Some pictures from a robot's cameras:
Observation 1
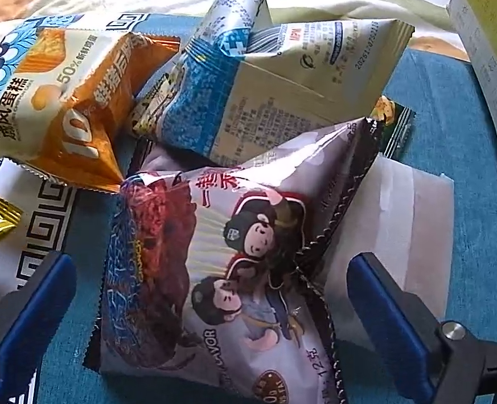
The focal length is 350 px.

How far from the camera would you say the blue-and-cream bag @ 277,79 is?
The photo places the blue-and-cream bag @ 277,79 at a depth of 12.2 cm.
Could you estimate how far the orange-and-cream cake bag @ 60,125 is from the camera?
The photo places the orange-and-cream cake bag @ 60,125 at a depth of 13.4 cm.
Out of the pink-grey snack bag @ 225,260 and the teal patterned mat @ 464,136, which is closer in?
Looking at the pink-grey snack bag @ 225,260 and the teal patterned mat @ 464,136, the camera sits closer to the pink-grey snack bag.
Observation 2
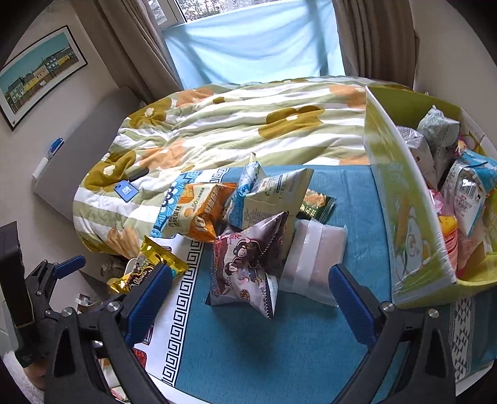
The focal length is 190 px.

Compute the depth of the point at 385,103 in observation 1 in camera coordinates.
From the lens, the point at 385,103 in observation 1 is about 19.0 cm away.
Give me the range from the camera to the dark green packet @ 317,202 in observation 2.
Seen from the camera, the dark green packet @ 317,202 in observation 2 lies at a depth of 25.3 cm.
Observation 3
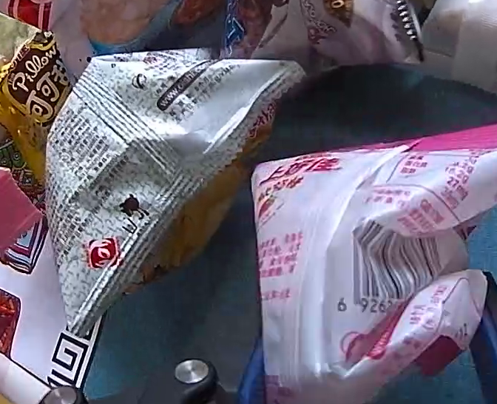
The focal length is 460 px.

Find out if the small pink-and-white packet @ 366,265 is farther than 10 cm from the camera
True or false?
False.
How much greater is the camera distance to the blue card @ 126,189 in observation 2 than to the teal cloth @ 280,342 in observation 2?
The depth gap between the teal cloth @ 280,342 in observation 2 and the farther blue card @ 126,189 in observation 2 is 51.9 cm.
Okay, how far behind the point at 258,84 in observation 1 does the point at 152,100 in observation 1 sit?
The depth of the point at 152,100 in observation 1 exceeds that of the point at 258,84 in observation 1 by 3.5 cm.
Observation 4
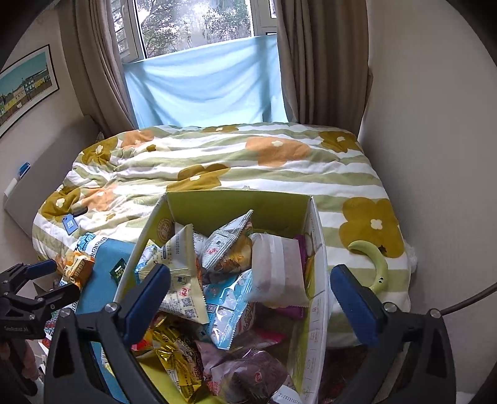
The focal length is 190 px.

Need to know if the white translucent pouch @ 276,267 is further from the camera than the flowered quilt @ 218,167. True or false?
False.
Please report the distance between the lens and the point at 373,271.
The point at 373,271 lies at roughly 43.3 cm from the camera.
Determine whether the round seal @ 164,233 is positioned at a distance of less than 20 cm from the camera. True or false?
False.
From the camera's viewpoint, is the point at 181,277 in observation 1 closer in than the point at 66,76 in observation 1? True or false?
True.
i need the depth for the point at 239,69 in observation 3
Looking through the camera, the point at 239,69 in observation 3 is about 13.9 cm away.
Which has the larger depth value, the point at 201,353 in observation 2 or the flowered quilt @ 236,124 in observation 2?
Between the point at 201,353 in observation 2 and the flowered quilt @ 236,124 in observation 2, the greater distance from the camera belongs to the flowered quilt @ 236,124 in observation 2.
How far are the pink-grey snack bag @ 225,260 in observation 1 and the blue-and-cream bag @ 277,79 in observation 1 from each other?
The vector from the pink-grey snack bag @ 225,260 in observation 1 to the blue-and-cream bag @ 277,79 in observation 1 has a length of 7.0 cm.
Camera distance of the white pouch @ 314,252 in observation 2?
The distance between the lens and the white pouch @ 314,252 in observation 2 is 20.0 cm.
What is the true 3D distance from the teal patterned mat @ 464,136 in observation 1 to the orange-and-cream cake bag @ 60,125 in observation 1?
A straight line from the teal patterned mat @ 464,136 in observation 1 to the orange-and-cream cake bag @ 60,125 in observation 1 would be 22.8 cm long.
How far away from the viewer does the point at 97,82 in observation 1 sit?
Seen from the camera, the point at 97,82 in observation 1 lies at a depth of 14.3 cm.
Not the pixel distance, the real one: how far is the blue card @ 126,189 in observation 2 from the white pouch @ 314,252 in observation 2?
Measured point to point, the blue card @ 126,189 in observation 2 and the white pouch @ 314,252 in observation 2 are 78.7 cm apart.
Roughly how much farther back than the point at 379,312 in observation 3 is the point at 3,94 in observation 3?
Along the optical axis, the point at 3,94 in observation 3 is offset behind the point at 379,312 in observation 3 by 14.7 cm.
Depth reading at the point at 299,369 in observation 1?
The z-distance from the camera to the point at 299,369 in observation 1 is 8.6 cm.
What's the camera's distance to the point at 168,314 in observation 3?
The point at 168,314 in observation 3 is at a depth of 18.0 cm.
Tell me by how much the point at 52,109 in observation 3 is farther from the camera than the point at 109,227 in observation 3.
Relative to the camera, the point at 52,109 in observation 3 is deeper than the point at 109,227 in observation 3 by 9.0 cm.
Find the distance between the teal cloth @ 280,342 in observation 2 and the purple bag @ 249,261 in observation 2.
Straight-line distance, the teal cloth @ 280,342 in observation 2 to the purple bag @ 249,261 in observation 2: 10.6 cm.
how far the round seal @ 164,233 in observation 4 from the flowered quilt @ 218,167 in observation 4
As the crow flies, the round seal @ 164,233 in observation 4 to the flowered quilt @ 218,167 in observation 4 is 55.4 cm.
